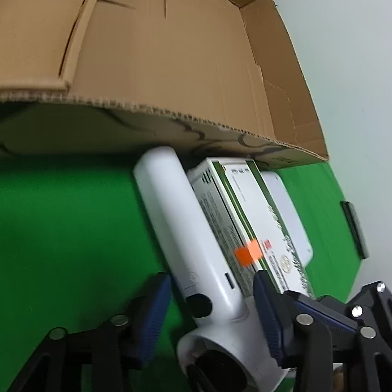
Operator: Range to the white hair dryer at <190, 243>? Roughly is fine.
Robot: approx. 12 cm
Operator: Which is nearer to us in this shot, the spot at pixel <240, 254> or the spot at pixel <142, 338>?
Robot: the spot at pixel <142, 338>
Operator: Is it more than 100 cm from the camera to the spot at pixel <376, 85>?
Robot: no
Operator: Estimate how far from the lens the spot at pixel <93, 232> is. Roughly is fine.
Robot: approx. 11 cm
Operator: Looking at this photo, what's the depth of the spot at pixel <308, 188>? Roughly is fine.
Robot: approx. 35 cm
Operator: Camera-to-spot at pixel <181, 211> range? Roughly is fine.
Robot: approx. 12 cm
